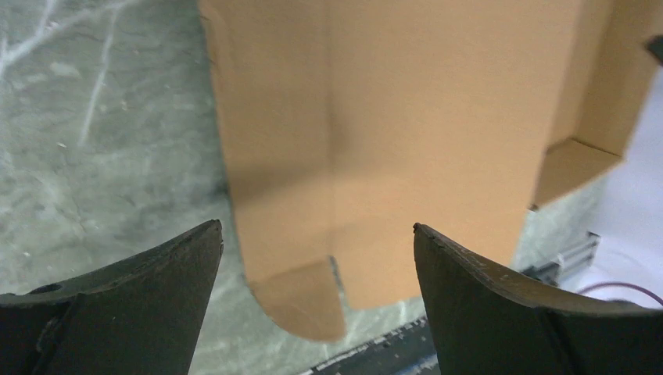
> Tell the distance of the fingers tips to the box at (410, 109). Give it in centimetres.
10.2cm
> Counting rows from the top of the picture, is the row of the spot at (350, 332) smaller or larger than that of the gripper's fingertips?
larger
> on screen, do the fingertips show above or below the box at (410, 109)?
below
